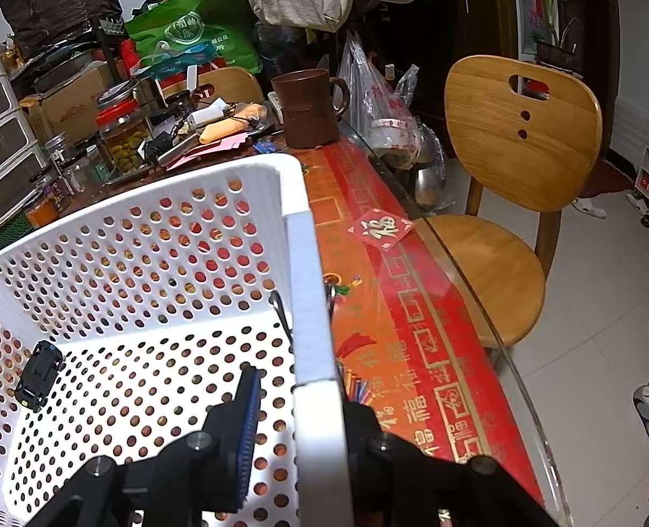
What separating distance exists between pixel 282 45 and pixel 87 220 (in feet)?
3.379

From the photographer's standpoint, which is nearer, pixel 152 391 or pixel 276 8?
pixel 152 391

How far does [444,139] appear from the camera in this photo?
0.933 meters

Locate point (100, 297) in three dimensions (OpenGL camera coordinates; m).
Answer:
(-0.179, -0.025, -0.222)

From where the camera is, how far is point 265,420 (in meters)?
0.178

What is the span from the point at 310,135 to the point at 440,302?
1.130ft

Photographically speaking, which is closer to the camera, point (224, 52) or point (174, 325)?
point (174, 325)

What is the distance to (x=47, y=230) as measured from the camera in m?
0.181

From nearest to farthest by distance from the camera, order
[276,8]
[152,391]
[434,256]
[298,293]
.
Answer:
[298,293] < [152,391] < [434,256] < [276,8]

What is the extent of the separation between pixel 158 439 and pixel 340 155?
41.1cm

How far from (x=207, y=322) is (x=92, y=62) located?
100.6 centimetres

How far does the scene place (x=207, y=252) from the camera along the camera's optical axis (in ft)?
0.688

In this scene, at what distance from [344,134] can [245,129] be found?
0.173 m

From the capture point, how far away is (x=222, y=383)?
0.661 ft

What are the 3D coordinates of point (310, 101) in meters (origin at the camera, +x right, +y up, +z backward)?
(-0.016, 0.240, -0.449)

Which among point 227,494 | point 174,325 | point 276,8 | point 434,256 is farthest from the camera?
point 276,8

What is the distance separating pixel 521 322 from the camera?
0.618 m

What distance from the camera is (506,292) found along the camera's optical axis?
2.227 ft

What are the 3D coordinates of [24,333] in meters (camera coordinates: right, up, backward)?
(-0.285, -0.061, -0.215)

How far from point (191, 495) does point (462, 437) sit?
0.165 meters

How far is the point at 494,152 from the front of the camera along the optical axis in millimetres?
715

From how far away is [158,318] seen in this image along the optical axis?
0.779 ft

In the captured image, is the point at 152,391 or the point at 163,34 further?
the point at 163,34
